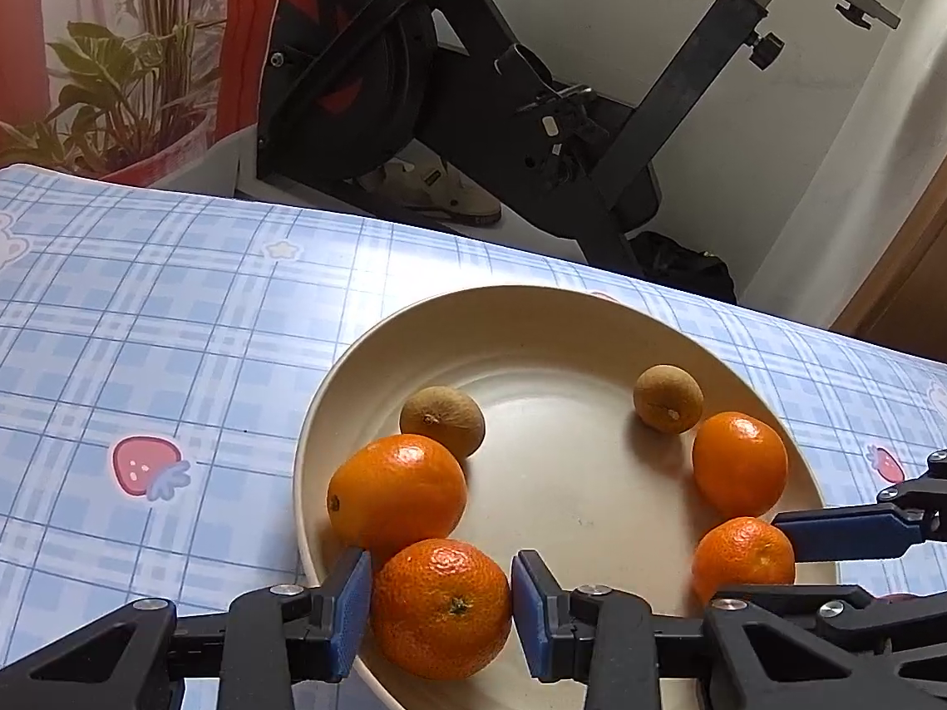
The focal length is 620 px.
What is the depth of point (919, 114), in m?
0.498
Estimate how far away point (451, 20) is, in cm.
78.2
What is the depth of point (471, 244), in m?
0.323
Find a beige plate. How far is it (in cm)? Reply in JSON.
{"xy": [559, 335], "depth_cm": 24.8}
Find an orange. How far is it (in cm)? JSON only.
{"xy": [443, 609], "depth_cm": 13.6}
